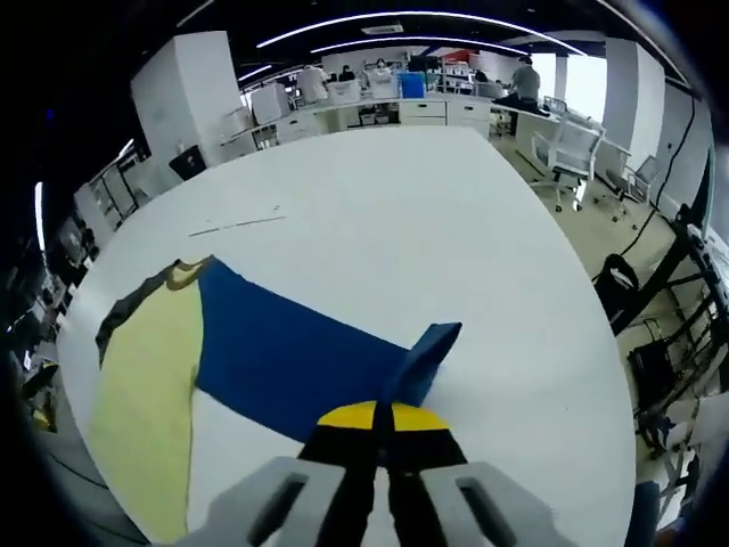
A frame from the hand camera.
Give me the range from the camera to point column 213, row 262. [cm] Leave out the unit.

32.6

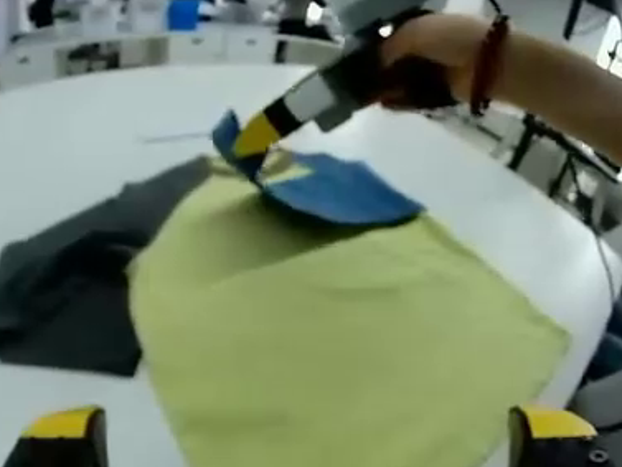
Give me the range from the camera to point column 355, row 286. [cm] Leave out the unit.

31.0

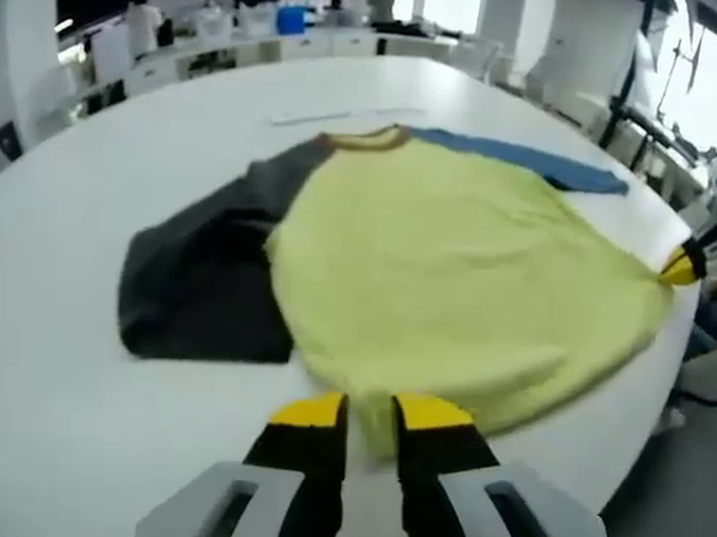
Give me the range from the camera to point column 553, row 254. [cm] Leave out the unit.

25.9

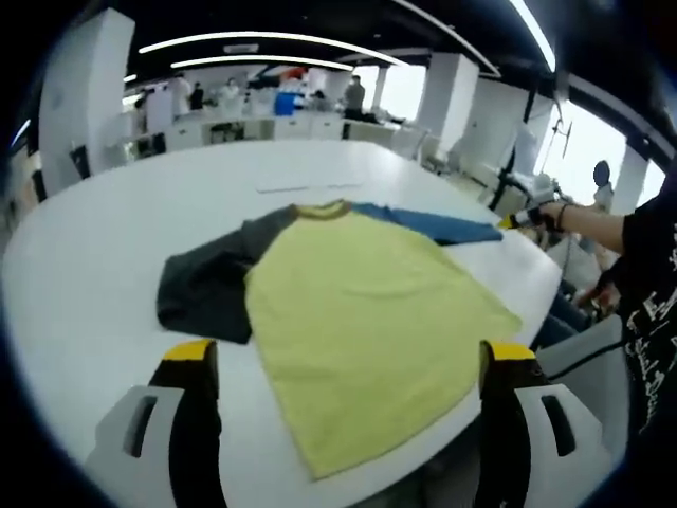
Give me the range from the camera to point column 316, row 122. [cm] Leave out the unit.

221.6

